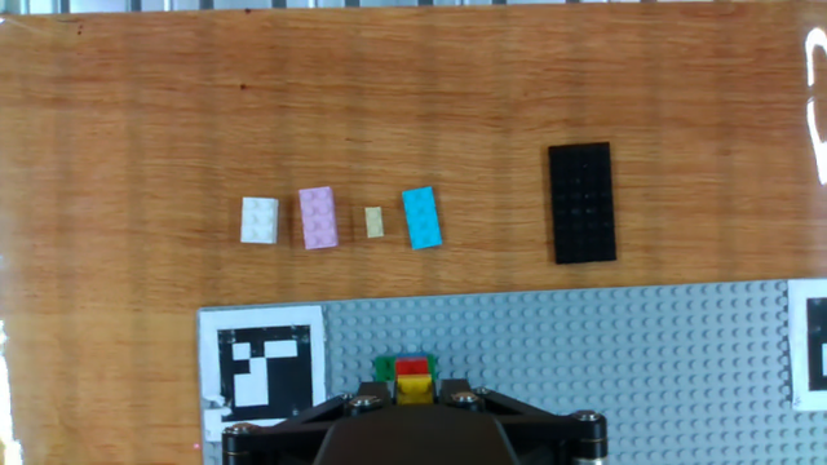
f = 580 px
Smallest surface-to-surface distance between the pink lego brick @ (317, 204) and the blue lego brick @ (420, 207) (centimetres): 3.6
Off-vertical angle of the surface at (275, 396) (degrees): 89
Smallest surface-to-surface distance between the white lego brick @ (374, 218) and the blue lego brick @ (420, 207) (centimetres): 1.2
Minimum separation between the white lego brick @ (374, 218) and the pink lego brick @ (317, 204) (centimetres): 1.5
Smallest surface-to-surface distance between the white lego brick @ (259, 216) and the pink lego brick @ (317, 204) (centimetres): 1.3
